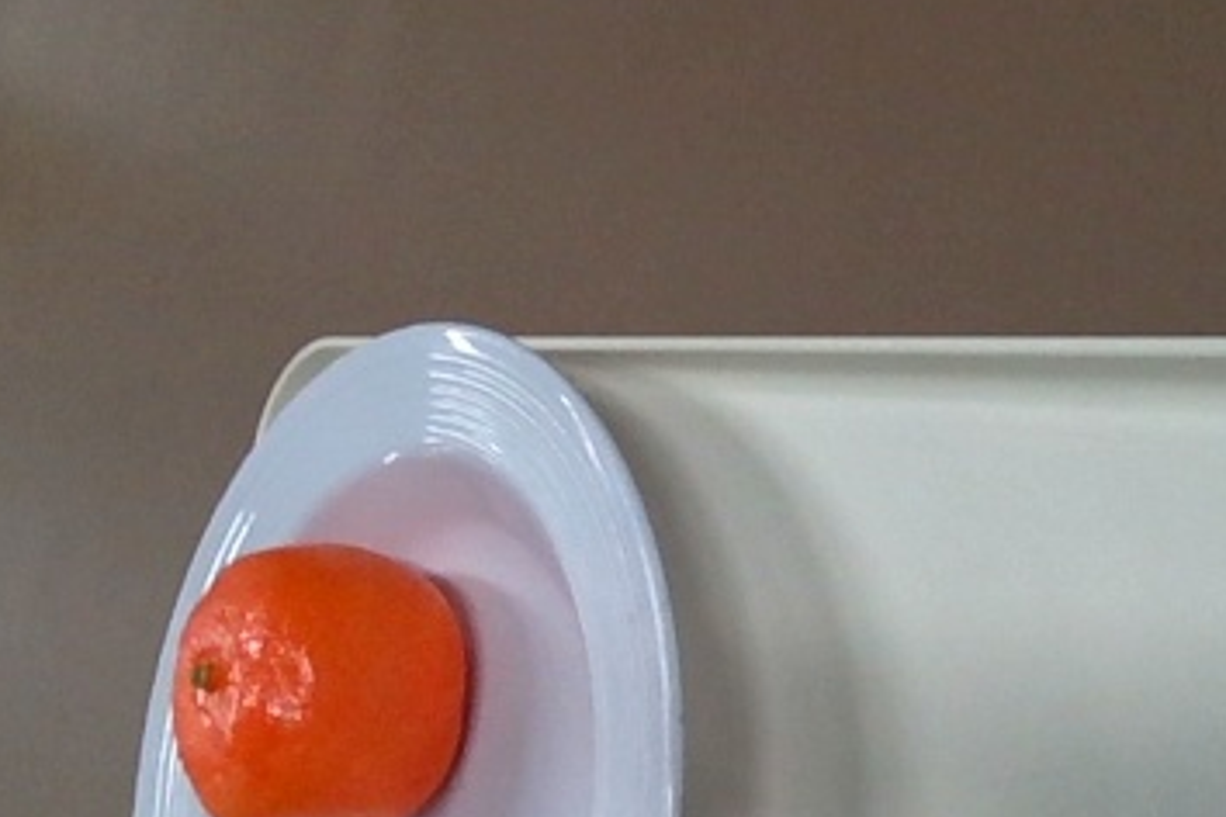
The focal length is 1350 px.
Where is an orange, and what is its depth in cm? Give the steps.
Location: (320, 704)
Edge pixels: (174, 694), (465, 694)
Apparent span = 465 - 174 = 291 px
True span ~ 6.7 cm
Depth = focal length * true span / apparent span = 1350 * 6.7 / 291 = 31.1 cm
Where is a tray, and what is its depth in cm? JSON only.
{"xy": [1175, 666], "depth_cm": 21.9}
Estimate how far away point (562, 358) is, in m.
0.342
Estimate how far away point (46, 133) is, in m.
0.681
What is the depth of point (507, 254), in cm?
37.8
